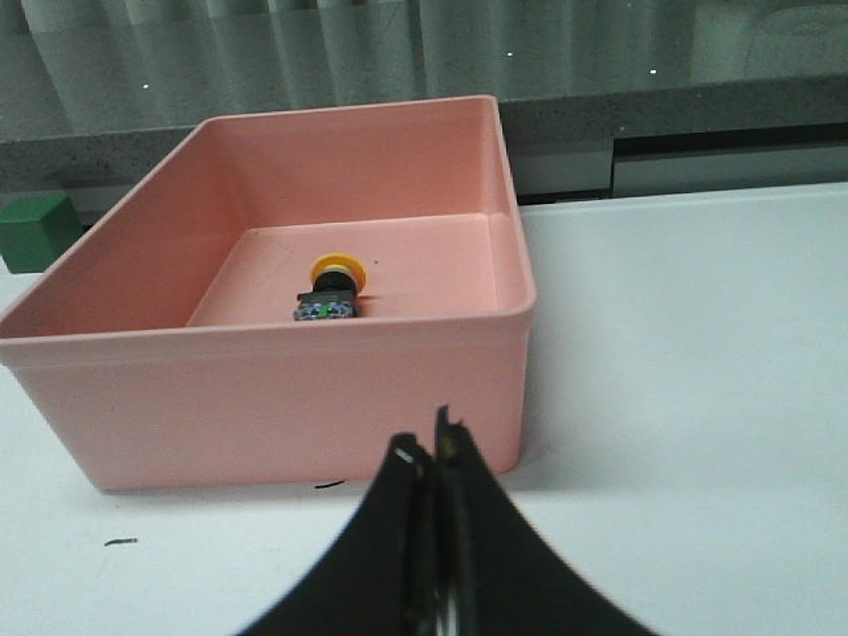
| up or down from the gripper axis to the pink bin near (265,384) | Down |
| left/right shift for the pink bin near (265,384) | Left: 7.1 cm |
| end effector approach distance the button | 30.1 cm |
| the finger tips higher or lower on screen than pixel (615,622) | Higher |
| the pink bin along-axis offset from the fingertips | 15.6 cm |
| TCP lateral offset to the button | Left: 6.4 cm |
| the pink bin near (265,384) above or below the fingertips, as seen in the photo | Above |
